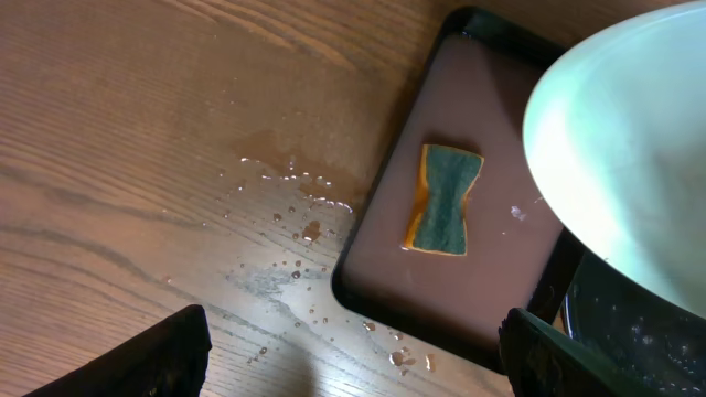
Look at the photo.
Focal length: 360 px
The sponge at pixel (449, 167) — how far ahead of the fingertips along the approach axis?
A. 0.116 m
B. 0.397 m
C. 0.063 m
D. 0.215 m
D
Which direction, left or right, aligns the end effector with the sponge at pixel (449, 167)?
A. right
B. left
A
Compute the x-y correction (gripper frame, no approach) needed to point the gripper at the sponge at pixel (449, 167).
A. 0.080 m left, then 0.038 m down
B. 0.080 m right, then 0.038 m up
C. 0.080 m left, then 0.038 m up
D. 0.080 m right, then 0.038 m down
D
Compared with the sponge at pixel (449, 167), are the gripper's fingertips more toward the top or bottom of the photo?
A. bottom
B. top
A
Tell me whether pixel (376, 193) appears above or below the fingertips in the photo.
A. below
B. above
B
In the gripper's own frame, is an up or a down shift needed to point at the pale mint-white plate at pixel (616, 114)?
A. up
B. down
A
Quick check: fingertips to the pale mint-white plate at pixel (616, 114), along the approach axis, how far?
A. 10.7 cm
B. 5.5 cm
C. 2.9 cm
A
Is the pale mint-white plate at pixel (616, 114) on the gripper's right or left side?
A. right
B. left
A
